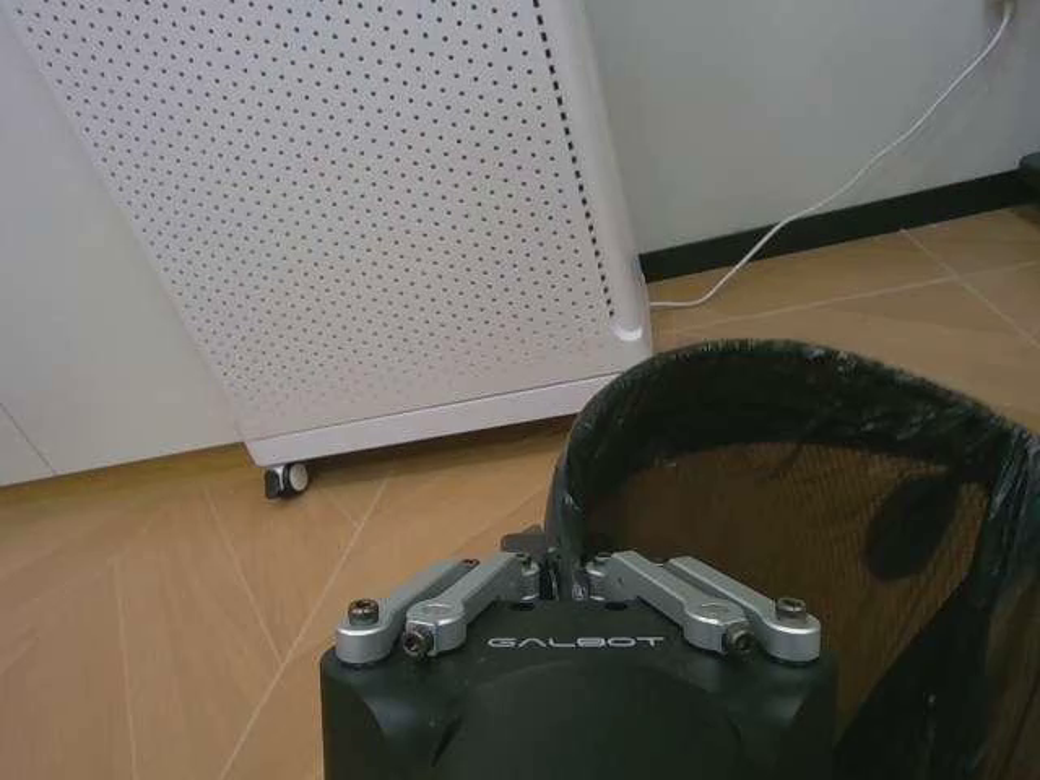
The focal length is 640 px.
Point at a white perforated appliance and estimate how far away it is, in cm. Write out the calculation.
Location: (366, 190)
Endpoints: (136, 234), (609, 146)
Apparent span = √((609 - 136)² + (234 - 146)²) = 481 px
True span ≈ 55.1 cm
Distance from the camera = focal length · true span / apparent span = 640 · 55.1 / 481 = 73.3 cm
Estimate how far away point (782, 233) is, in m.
1.148
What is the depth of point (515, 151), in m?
0.631
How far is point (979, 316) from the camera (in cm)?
81.5
